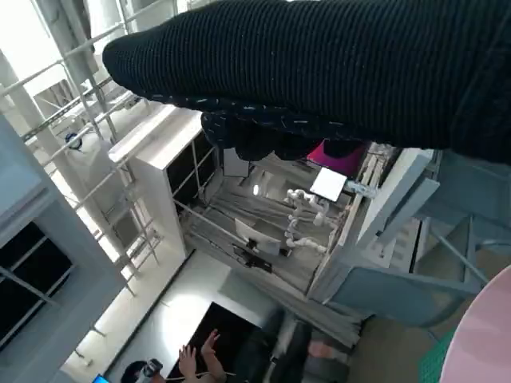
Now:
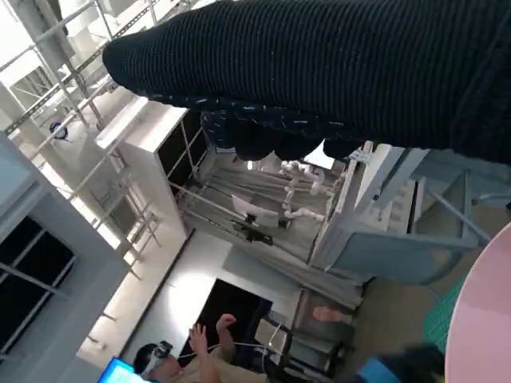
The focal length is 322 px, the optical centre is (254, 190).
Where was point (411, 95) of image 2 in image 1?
on the gripper
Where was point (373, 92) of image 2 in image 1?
on the gripper
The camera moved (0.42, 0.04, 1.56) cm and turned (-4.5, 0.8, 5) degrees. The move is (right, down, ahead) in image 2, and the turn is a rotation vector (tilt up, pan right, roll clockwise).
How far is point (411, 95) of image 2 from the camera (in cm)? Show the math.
Match in image 1: it moves with the camera, so can't triangulate
Depth ~ 6.7 cm
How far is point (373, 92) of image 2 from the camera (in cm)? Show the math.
Match in image 1: it moves with the camera, so can't triangulate
Depth ~ 7.0 cm
